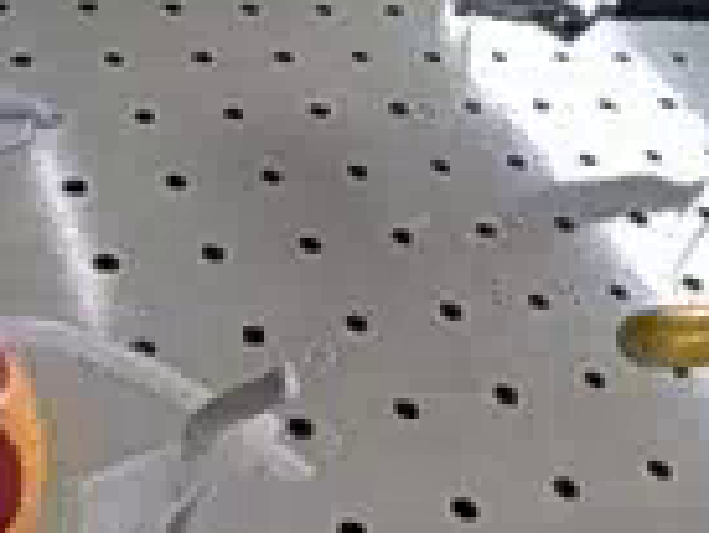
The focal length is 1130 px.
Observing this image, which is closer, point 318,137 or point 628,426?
point 628,426

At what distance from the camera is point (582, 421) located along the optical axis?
291mm

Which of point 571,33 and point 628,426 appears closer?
point 628,426

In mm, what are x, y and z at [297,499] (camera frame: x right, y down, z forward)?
(-13, 51, 243)

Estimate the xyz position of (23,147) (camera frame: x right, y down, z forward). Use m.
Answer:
(-0.091, -0.033, 0.301)

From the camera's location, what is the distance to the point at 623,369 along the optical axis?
0.311 meters

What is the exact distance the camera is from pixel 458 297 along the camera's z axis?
31.1cm

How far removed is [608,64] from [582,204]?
0.098m

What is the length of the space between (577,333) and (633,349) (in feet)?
0.341

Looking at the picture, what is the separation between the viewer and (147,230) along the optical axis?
29.2cm

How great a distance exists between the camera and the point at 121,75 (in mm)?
340

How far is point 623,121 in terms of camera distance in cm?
41.3

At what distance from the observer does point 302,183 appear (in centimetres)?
32.8

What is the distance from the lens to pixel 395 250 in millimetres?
318

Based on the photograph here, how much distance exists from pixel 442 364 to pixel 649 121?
6.70 inches

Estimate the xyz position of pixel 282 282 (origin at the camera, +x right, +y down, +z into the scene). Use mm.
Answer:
(-20, 4, 293)

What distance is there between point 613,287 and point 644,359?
128 millimetres

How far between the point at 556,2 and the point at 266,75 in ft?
0.296

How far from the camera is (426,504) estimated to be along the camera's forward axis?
0.253m

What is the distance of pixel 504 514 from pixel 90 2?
8.48 inches
